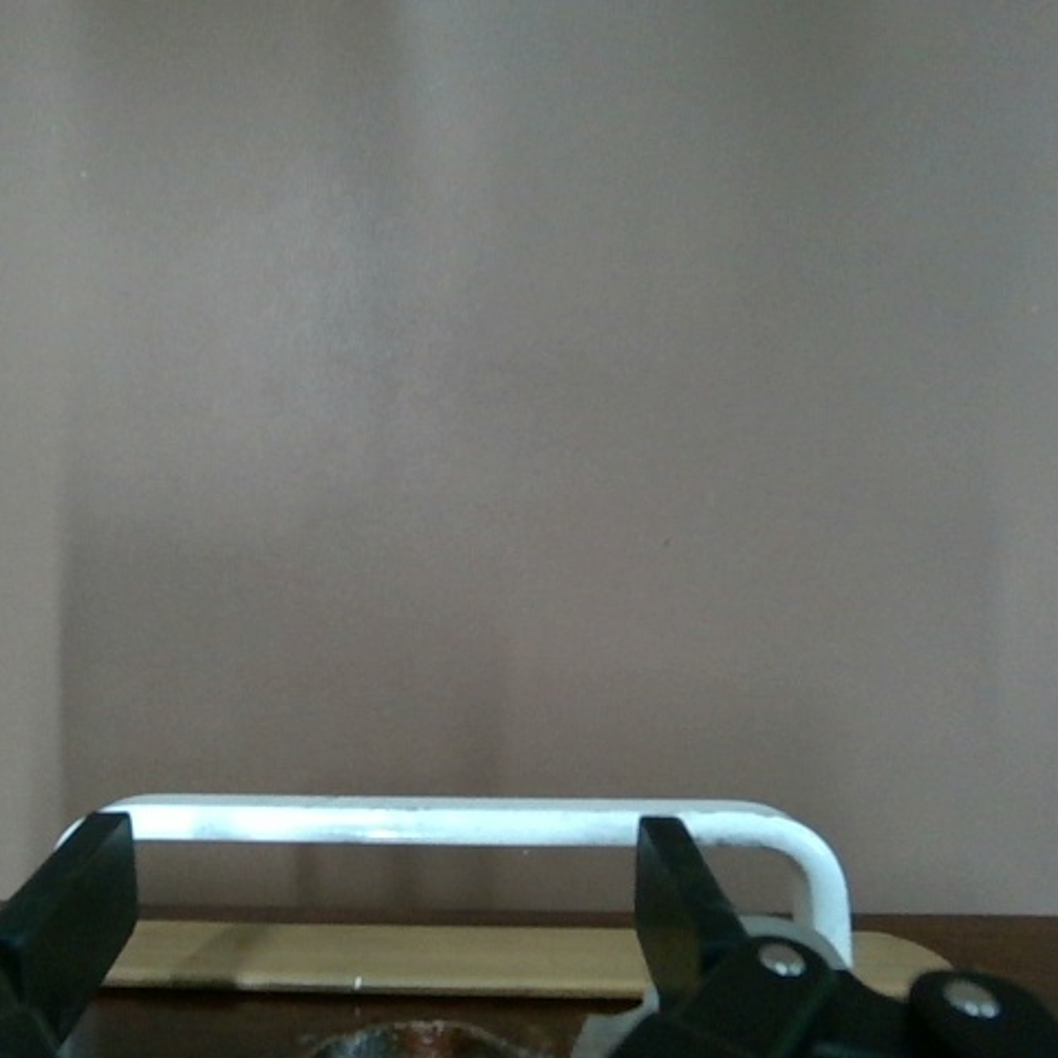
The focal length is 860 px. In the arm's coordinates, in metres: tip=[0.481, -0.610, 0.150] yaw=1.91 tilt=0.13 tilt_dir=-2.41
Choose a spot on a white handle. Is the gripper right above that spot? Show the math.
White handle: pixel (455, 825)
Where the gripper would land: (389, 848)
Error right in the picture ≈ 0.013 m
Error up in the picture ≈ 0.005 m
Picture right, in the arm's axes = (cos(yaw), sin(yaw)) = (cos(1.91), sin(1.91)) = (-0.333, 0.943)
Picture up, in the arm's axes = (-sin(yaw), cos(yaw)) = (-0.943, -0.333)
Move = error right × picture right + error up × picture up = 0.013 × (-0.333, 0.943) + 0.005 × (-0.943, -0.333) = (-0.009, 0.011) m
Goal = tip + move = (0.481, -0.610) + (-0.009, 0.011) = (0.472, -0.599) m
Length of the move = √((-0.009)² + 0.011²) = 0.014 m
Lined up (within 0.02 m)? 0.014 < 0.02, so yes
